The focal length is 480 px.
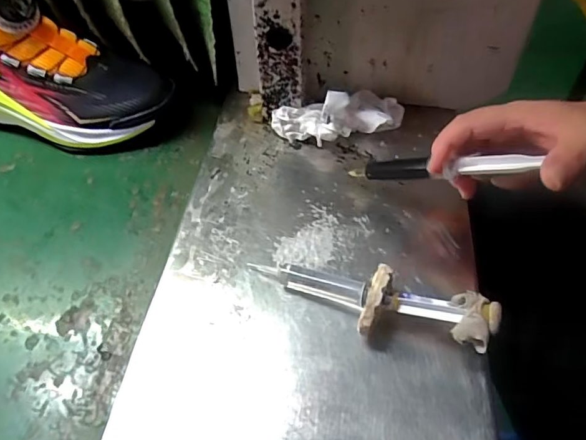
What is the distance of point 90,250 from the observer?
1.379 ft

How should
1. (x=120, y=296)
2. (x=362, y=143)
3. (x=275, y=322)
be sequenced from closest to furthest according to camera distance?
(x=275, y=322) < (x=120, y=296) < (x=362, y=143)

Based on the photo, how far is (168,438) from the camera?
308 millimetres

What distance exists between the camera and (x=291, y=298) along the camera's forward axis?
1.155 ft

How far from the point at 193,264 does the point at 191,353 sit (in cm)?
6.6

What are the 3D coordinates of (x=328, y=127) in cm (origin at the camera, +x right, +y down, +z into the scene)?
(3.2, -8.2, 42.1)

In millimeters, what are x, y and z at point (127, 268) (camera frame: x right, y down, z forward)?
(-133, 38, 409)

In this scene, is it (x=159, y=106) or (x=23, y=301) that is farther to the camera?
(x=159, y=106)

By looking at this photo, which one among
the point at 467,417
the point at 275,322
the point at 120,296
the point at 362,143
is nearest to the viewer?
the point at 467,417

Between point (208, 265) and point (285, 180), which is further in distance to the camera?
point (285, 180)

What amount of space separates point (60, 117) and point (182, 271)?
20.6cm

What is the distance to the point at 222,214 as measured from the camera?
40.2 cm

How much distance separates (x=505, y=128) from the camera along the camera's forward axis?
316 mm

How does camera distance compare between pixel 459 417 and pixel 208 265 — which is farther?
pixel 208 265

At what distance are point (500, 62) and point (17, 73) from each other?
437 millimetres

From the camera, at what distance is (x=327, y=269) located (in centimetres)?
36.8

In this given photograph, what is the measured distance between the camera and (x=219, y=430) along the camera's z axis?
0.308 meters

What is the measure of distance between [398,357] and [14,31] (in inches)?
16.10

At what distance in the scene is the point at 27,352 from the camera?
1.212ft

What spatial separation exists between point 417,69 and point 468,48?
5.0cm

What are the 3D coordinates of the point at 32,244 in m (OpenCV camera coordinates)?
(-0.217, 0.019, 0.427)

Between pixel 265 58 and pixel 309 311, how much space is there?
21.4 cm

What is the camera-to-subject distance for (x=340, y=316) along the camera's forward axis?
1.128 ft
